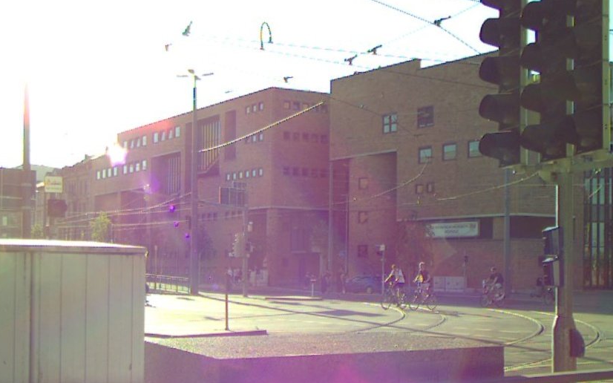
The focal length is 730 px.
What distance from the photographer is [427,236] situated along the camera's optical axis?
7008 cm

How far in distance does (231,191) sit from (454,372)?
34.7m

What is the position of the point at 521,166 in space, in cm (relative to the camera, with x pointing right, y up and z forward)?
(155, 16, 569)

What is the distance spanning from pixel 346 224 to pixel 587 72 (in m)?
72.6

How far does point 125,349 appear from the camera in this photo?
12.8m

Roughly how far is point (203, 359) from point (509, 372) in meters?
4.74

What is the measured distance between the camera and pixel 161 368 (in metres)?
10.6

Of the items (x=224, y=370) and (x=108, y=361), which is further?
(x=108, y=361)

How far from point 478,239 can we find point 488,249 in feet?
4.12

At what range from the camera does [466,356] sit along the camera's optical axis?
13.3 meters

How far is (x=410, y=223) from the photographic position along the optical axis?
64.9 m

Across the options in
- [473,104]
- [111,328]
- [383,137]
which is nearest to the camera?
[473,104]

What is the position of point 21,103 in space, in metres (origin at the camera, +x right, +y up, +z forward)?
(-12.57, 3.76, 31.36)

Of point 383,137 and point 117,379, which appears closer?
point 117,379

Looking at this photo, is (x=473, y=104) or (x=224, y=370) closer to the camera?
(x=473, y=104)

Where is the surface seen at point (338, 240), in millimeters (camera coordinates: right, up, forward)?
(2879, -4572, 70297)

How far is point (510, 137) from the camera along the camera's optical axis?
5.43 metres

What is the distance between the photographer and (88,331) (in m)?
16.6

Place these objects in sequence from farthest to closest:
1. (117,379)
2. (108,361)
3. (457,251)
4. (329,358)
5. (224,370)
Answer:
(457,251) > (329,358) > (108,361) > (224,370) > (117,379)

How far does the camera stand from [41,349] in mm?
12550

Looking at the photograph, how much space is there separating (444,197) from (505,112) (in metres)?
64.7

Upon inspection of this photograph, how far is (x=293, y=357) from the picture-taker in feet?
41.1

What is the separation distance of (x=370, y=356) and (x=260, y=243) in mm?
65165
